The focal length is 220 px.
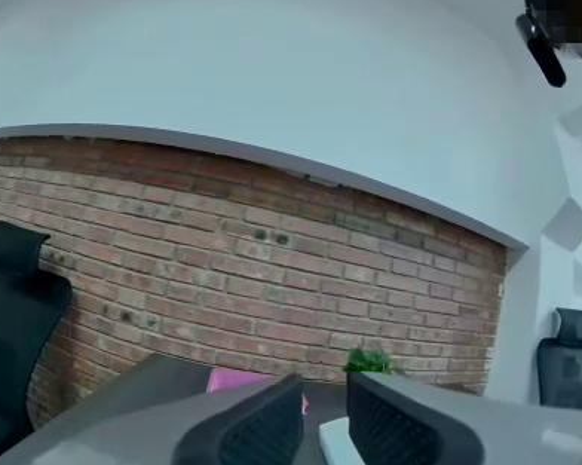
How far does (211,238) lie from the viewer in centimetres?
70.1

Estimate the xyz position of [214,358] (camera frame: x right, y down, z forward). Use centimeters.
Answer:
(-24.8, 38.8, 62.3)

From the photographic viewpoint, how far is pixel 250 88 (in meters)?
0.67

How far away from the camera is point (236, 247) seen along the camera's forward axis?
0.70 metres

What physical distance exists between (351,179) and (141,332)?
0.83m

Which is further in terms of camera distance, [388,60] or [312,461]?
[388,60]

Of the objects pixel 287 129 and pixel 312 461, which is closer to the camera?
pixel 312 461

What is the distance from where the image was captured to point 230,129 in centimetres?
63.4

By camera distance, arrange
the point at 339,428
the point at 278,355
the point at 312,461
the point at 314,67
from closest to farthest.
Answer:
the point at 312,461 → the point at 339,428 → the point at 278,355 → the point at 314,67

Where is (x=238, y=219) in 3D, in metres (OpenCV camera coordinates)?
(-0.170, -0.044, 0.721)

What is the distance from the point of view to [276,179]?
2.490 ft

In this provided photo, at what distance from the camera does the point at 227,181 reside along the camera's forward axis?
742mm

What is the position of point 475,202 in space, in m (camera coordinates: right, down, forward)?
(0.676, -0.129, 0.670)

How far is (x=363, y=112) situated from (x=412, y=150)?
209mm

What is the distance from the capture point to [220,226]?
2.333 feet

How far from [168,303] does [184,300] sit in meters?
0.06

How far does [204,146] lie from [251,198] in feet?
0.73

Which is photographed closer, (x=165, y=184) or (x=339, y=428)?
(x=339, y=428)

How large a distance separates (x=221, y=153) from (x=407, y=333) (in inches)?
35.03

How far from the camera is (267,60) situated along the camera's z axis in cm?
69.7

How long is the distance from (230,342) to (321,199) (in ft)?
1.81

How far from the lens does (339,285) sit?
0.71 meters

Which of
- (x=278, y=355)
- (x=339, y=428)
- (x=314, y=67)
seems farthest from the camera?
(x=314, y=67)
